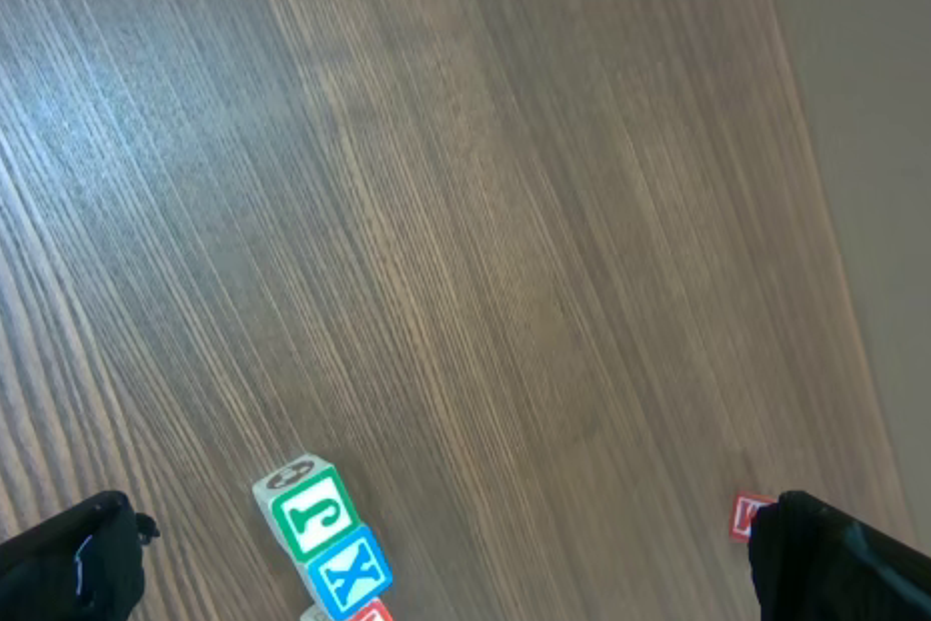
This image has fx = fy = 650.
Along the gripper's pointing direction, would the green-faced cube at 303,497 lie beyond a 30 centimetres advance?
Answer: No.
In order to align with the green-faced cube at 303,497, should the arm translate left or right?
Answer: Left.
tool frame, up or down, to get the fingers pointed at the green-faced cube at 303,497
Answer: Down.
